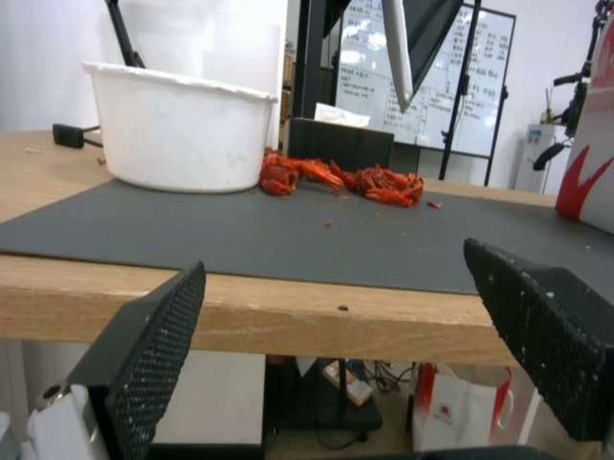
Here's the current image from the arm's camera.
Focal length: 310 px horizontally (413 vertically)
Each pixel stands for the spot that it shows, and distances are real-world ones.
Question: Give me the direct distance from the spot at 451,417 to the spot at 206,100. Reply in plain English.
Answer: About 105.0 cm apart.

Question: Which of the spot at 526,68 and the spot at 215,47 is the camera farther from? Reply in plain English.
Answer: It would be the spot at 526,68.

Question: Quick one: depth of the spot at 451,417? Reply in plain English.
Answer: Close to 100.2 cm.

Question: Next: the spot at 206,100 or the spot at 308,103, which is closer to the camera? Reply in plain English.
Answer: Pretty sure it's the spot at 206,100.

